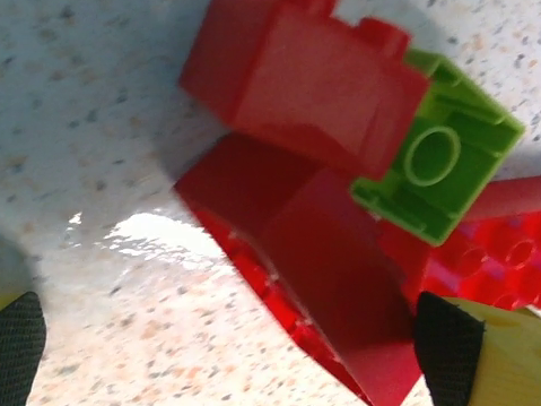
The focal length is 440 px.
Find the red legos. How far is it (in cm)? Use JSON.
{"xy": [302, 89], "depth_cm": 6.5}
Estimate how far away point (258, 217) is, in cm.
7.5
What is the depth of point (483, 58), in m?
0.113
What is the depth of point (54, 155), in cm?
8.8
